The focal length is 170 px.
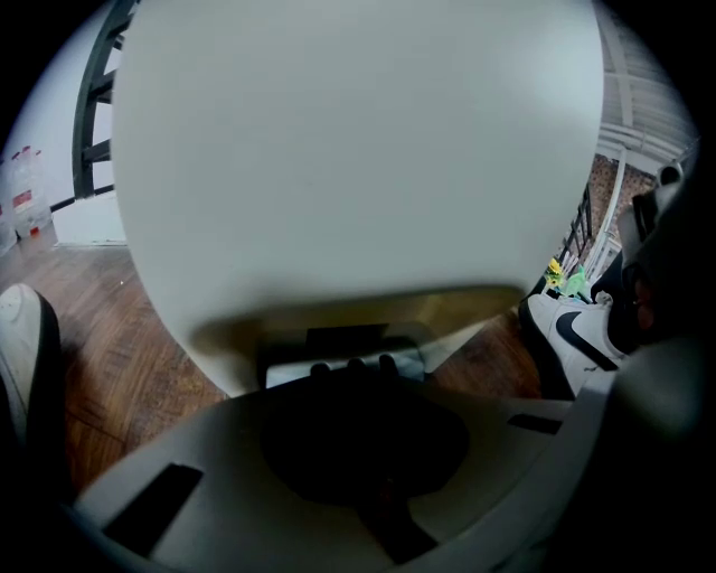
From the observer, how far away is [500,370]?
0.552ft

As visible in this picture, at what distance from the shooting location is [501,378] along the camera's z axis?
15.9 centimetres
